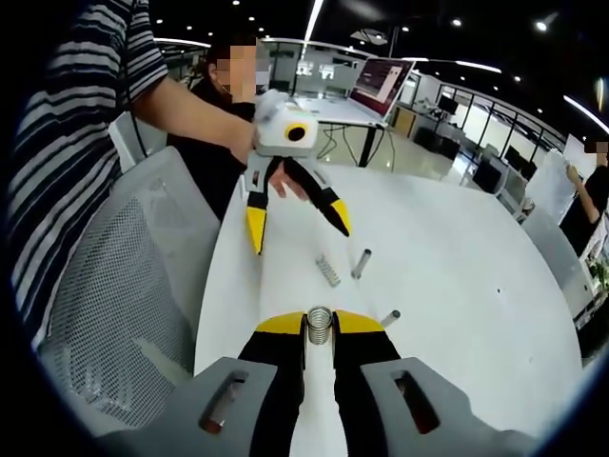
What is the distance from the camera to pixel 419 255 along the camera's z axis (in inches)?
14.29

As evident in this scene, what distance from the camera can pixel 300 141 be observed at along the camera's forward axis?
24.0 centimetres

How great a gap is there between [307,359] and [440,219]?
18.99 inches

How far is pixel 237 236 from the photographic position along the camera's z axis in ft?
1.112

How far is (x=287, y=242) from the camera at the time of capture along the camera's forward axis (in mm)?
346

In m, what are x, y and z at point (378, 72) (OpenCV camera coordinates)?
(0.251, -0.582, 0.576)

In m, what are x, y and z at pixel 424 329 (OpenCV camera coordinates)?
(0.171, 0.158, 0.242)

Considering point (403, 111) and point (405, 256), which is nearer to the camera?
point (405, 256)

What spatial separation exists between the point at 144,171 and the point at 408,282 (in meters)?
0.439

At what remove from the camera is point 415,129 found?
13.599 ft

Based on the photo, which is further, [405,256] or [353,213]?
[353,213]

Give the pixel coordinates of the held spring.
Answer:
(319, 325)

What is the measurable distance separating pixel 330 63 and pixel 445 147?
139.20 inches

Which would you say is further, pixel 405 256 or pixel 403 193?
pixel 403 193

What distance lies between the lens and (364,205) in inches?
18.33

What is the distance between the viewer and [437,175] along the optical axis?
9.928 feet

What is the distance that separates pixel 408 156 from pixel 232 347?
415.2cm

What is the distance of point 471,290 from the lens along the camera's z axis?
30.3cm
